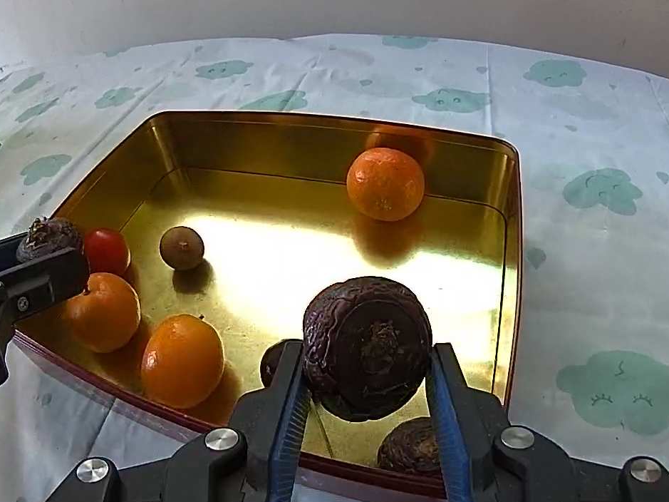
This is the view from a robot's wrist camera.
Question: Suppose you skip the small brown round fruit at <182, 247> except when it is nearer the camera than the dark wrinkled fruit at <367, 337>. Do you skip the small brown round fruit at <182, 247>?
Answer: Yes

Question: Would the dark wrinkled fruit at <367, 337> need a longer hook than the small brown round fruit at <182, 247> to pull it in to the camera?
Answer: No

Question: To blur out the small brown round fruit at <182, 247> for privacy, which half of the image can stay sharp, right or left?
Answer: Right

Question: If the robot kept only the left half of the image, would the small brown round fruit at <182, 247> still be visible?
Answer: Yes

